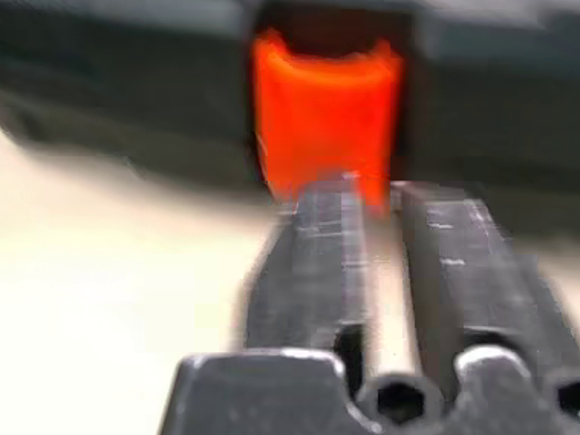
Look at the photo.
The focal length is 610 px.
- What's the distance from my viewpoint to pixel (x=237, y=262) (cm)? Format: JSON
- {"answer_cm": 16.1}
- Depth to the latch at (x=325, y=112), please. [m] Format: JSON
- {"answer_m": 0.126}
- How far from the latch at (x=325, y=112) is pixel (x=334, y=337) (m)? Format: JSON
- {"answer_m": 0.069}
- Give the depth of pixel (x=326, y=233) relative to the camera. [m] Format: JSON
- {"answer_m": 0.081}
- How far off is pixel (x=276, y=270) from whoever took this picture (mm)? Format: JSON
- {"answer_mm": 77}
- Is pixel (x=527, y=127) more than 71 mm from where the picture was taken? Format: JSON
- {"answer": true}
